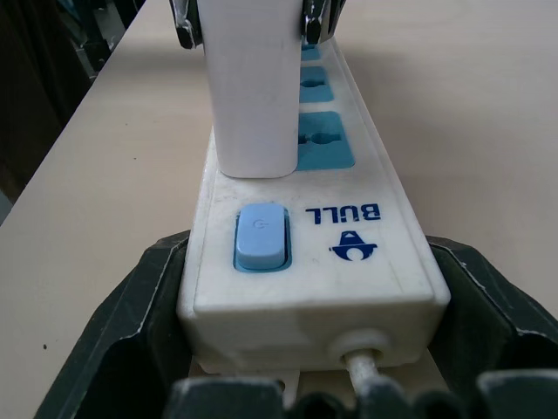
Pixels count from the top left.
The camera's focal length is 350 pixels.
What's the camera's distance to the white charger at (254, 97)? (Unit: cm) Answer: 8.0 cm
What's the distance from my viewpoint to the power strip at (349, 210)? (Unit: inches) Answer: 3.2 in
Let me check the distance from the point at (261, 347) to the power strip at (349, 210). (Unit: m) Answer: 0.037 m
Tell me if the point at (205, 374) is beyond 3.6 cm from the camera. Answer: yes
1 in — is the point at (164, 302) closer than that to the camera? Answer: no
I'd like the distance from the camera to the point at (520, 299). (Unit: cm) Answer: 6.2 cm
